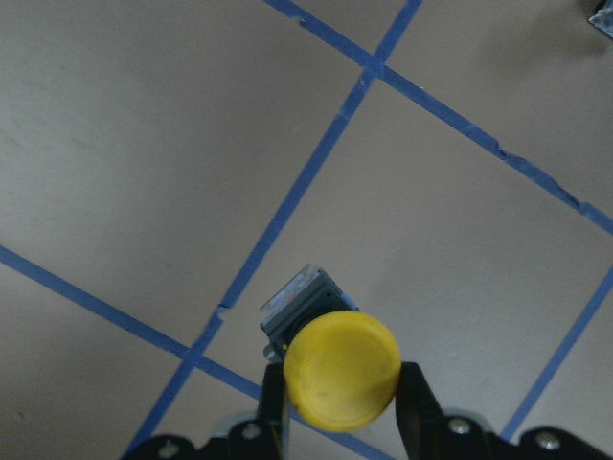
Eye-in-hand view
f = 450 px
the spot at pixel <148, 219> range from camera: 30.7 cm
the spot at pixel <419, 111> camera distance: 31.3 cm
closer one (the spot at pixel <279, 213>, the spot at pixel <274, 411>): the spot at pixel <274, 411>
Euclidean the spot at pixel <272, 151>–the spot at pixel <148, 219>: 9.7 cm
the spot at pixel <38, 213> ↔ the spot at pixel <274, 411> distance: 25.4 cm
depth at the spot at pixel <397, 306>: 32.7 cm
